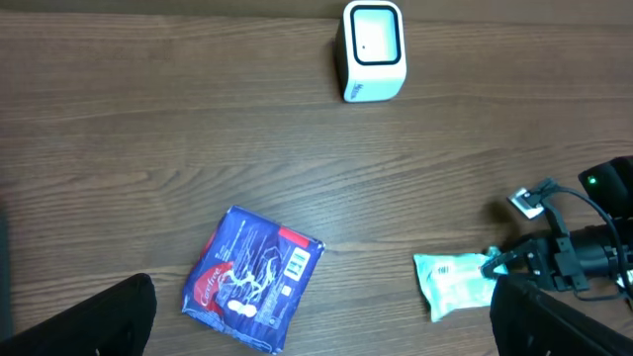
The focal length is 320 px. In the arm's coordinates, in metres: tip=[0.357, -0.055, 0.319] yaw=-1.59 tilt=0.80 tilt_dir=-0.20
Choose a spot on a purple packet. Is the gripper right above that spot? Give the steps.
Purple packet: at (251, 272)
Where the gripper would land: (269, 288)
Error right in the picture: about -0.019 m
Error up in the picture: about 0.017 m
Picture right, in the arm's axes = (cos(yaw), sin(yaw)) = (cos(-1.59), sin(-1.59)) = (-0.019, -1.000)
Picture up, in the arm's axes = (-sin(yaw), cos(yaw)) = (1.000, -0.019)
Move = error right * picture right + error up * picture up = -0.019 * (-0.019, -1.000) + 0.017 * (1.000, -0.019) = (0.017, 0.019) m
Target = tip + move = (0.357, -0.055) + (0.017, 0.019) = (0.374, -0.036) m
Length of the move = sqrt(0.017^2 + 0.019^2) = 0.025 m
Lined up (within 0.02 m)? 0.025 >= 0.02, so no
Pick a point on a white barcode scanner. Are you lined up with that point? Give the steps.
White barcode scanner: at (370, 55)
Where the gripper would land: (269, 288)
Error right in the picture: about 0.121 m
Error up in the picture: about 0.311 m
Picture right, in the arm's axes = (cos(yaw), sin(yaw)) = (cos(-1.59), sin(-1.59)) = (-0.019, -1.000)
Picture up, in the arm's axes = (-sin(yaw), cos(yaw)) = (1.000, -0.019)
Move = error right * picture right + error up * picture up = 0.121 * (-0.019, -1.000) + 0.311 * (1.000, -0.019) = (0.309, -0.127) m
Target = tip + move = (0.357, -0.055) + (0.309, -0.127) = (0.666, -0.182) m
Length of the move = sqrt(0.309^2 + (-0.127)^2) = 0.334 m
Lined up (within 0.02 m)? 0.334 >= 0.02, so no
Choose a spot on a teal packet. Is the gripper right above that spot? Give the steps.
Teal packet: at (456, 287)
Where the gripper would land: (269, 288)
Error right in the picture: about 0.246 m
Error up in the picture: about 0.005 m
Picture right, in the arm's axes = (cos(yaw), sin(yaw)) = (cos(-1.59), sin(-1.59)) = (-0.019, -1.000)
Picture up, in the arm's axes = (-sin(yaw), cos(yaw)) = (1.000, -0.019)
Move = error right * picture right + error up * picture up = 0.246 * (-0.019, -1.000) + 0.005 * (1.000, -0.019) = (0.000, -0.246) m
Target = tip + move = (0.357, -0.055) + (0.000, -0.246) = (0.357, -0.301) m
Length of the move = sqrt(0.000^2 + (-0.246)^2) = 0.246 m
Lined up (within 0.02 m)? 0.246 >= 0.02, so no
